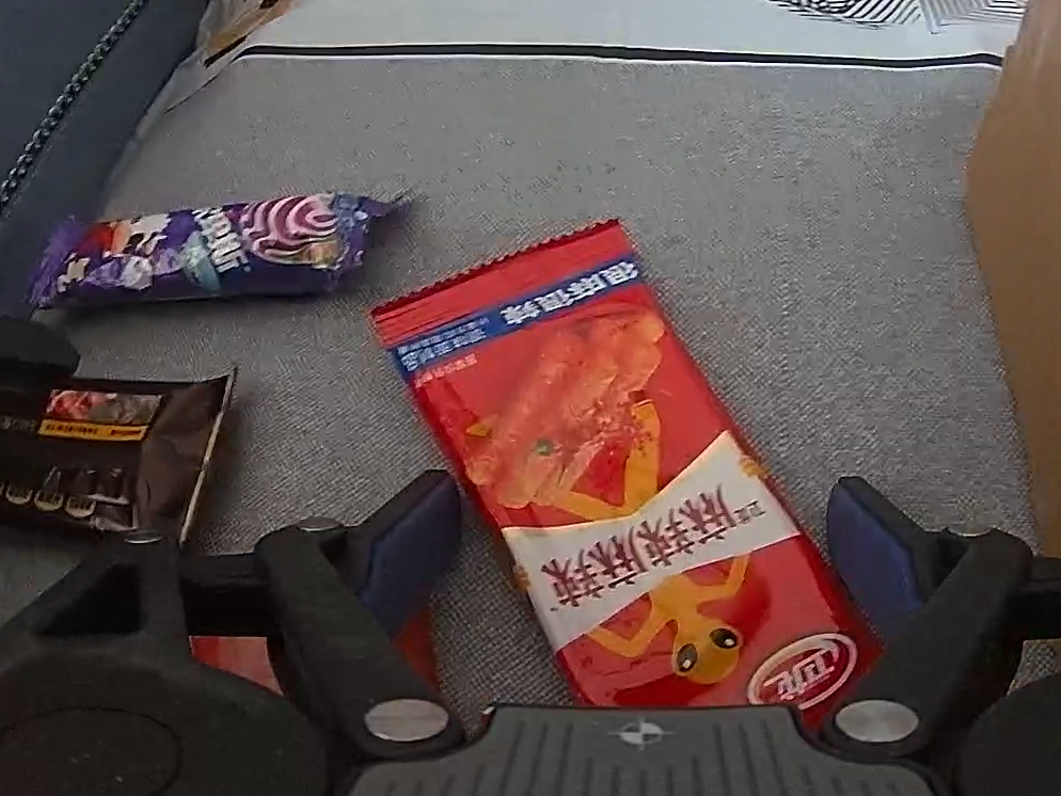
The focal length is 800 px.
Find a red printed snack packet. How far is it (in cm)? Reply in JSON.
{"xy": [671, 582], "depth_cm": 14.3}
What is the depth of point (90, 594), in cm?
6.8
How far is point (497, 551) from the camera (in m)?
0.152
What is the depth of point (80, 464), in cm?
15.4
